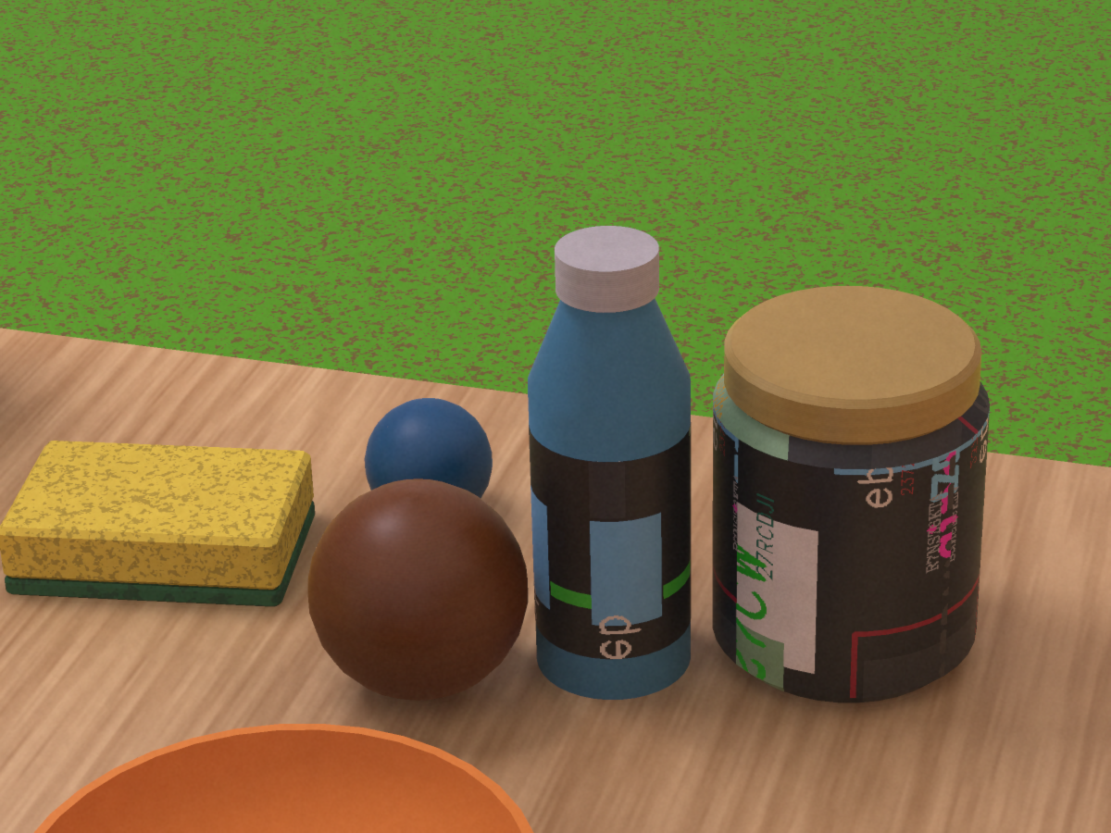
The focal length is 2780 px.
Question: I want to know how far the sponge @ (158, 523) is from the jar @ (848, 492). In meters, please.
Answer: Around 0.232 metres, point to point.

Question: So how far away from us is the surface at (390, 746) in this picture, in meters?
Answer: I'd estimate 0.772 metres.

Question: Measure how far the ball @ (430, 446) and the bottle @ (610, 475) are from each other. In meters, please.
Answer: Best guess: 0.119 metres.

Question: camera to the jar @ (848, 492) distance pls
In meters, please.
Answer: Maybe 0.798 metres.

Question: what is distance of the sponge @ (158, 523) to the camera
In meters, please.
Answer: That's 0.893 metres.

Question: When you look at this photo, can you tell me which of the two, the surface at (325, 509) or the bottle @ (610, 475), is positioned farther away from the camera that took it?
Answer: The surface at (325, 509) lies farther out.

